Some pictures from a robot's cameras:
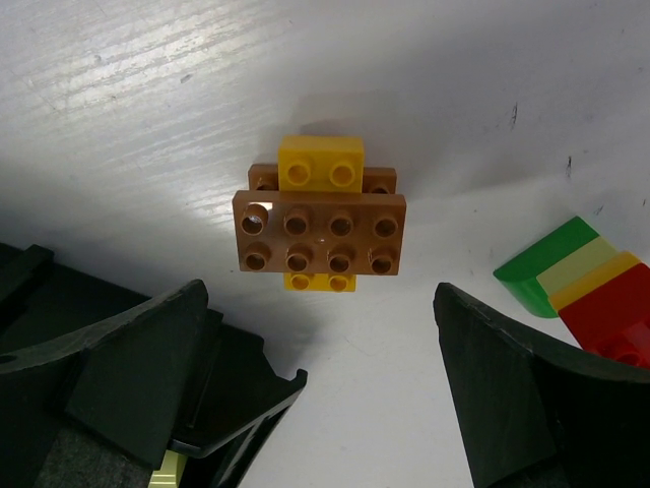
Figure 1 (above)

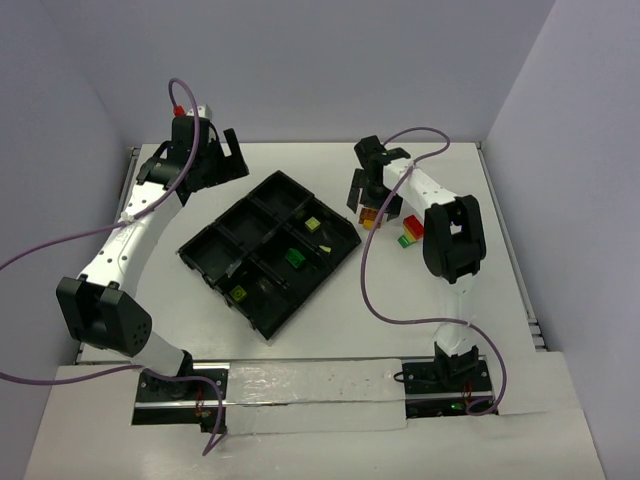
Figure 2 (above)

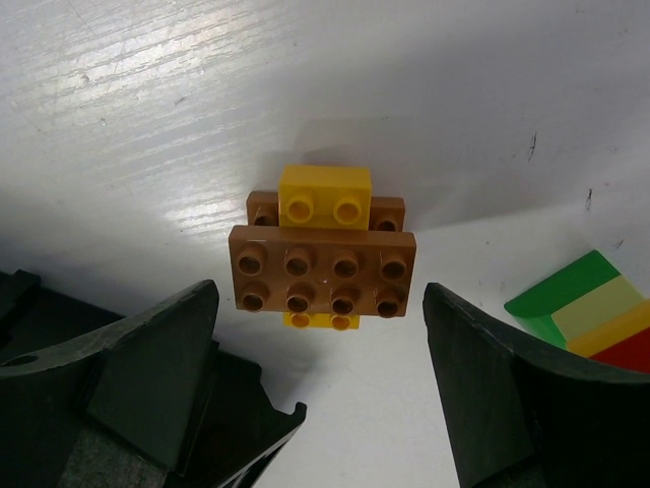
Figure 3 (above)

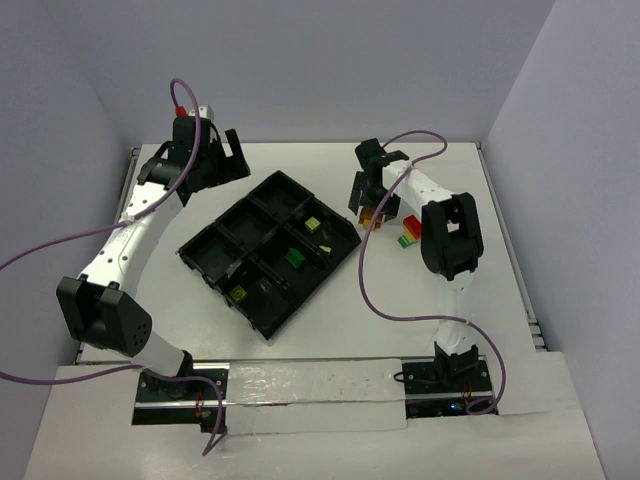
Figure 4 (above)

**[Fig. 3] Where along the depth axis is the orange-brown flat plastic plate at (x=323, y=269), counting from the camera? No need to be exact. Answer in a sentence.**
The camera's distance to the orange-brown flat plastic plate at (x=323, y=269) comes out to 137 mm.

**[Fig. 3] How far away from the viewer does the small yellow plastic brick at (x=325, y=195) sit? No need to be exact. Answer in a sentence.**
Measured from the camera, the small yellow plastic brick at (x=325, y=195) is 134 mm away.

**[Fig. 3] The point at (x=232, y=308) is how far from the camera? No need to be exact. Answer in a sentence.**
From the lens, the point at (x=232, y=308) is about 196 mm away.

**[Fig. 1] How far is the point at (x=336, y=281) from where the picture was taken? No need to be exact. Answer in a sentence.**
From the lens, the point at (x=336, y=281) is about 169 mm away.

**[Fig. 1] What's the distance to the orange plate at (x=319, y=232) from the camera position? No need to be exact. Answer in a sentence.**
The photo places the orange plate at (x=319, y=232) at a depth of 148 mm.

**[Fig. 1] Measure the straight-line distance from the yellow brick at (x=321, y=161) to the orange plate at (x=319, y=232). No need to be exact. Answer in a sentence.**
Taking depth into account, the yellow brick at (x=321, y=161) and the orange plate at (x=319, y=232) are 26 mm apart.

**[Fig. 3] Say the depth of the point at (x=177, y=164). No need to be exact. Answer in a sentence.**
Seen from the camera, the point at (x=177, y=164) lies at a depth of 157 mm.

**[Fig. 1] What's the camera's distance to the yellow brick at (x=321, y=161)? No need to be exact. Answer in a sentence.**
The yellow brick at (x=321, y=161) is at a depth of 145 mm.

